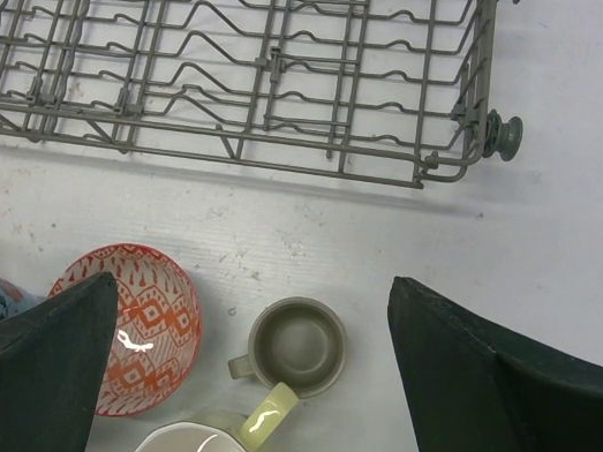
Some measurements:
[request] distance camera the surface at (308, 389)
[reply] ~33 cm
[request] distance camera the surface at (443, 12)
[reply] ~44 cm
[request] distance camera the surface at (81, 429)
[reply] ~12 cm
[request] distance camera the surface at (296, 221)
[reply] ~41 cm
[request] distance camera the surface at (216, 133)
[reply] ~40 cm
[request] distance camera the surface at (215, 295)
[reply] ~40 cm
